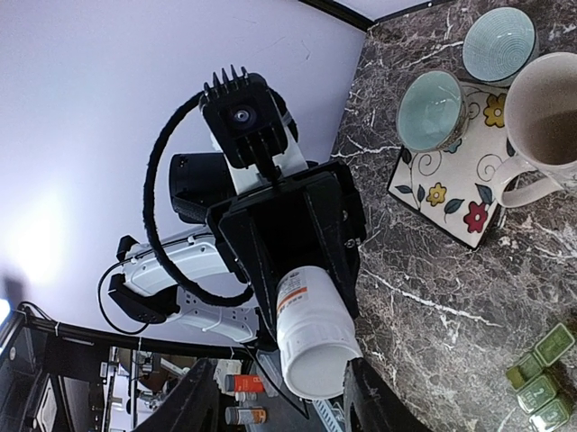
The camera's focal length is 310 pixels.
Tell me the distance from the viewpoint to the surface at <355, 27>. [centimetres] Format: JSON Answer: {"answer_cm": 69.7}
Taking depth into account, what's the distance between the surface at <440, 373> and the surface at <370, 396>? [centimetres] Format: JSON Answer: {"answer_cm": 35.9}
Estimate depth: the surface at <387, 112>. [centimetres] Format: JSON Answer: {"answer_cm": 55.0}
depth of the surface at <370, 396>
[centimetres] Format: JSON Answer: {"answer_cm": 6.9}
